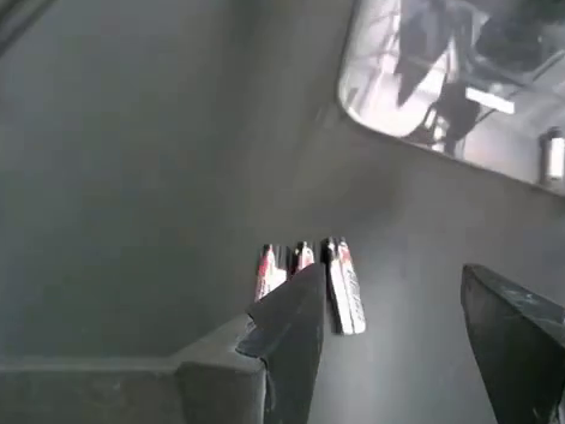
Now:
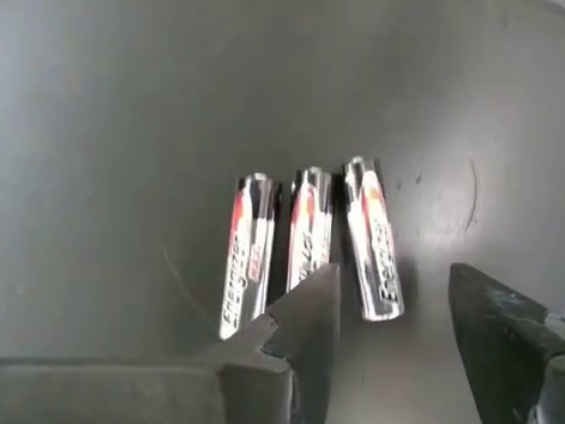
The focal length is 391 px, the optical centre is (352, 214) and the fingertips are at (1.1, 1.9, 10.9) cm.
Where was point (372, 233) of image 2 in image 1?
[349, 275]
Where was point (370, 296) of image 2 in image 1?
[349, 313]
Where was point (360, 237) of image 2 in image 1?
[338, 281]
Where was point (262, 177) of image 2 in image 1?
[279, 244]
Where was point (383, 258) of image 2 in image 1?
[353, 294]
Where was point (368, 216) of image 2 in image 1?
[343, 268]
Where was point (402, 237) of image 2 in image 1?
[364, 285]
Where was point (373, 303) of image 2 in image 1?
[351, 317]
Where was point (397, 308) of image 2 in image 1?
[365, 326]
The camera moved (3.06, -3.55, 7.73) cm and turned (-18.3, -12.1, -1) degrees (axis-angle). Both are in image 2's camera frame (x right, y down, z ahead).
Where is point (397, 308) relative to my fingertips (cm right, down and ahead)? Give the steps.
In image 1: (365, 326)
Lens distortion: small
Corrected for the turn = (365, 326) rotated by (18.3, 12.1, 1) degrees = (447, 200)
Disparity in y = 200 − 308 = -108 px
Pixels from centre = 200 − 214 = -14 px
Depth = (focal length × move down − pixels from centre × move ahead) ÷ disparity = (391 × (-3.55) − (-14) × 7.73) ÷ (-108) = (-1388.05 − (-108.22)) ÷ (-108) = -1279.83 ÷ (-108) = 11.9 cm
Right of the camera = (x − centre x) × depth ÷ focal length = (397 − 352) × 11.9 ÷ 391 = 1.4 cm
Down from the camera = (y − centre y) × depth ÷ focal length = (308 − 214) × 11.9 ÷ 391 = 2.9 cm
Offset = (right, down, depth) − fingertips = (1.4, 2.9, 11.9) − (1.1, 1.9, 10.9) = (0.3, 1.0, 1.0) cm
Would closing now pinch that exact spot? maybe
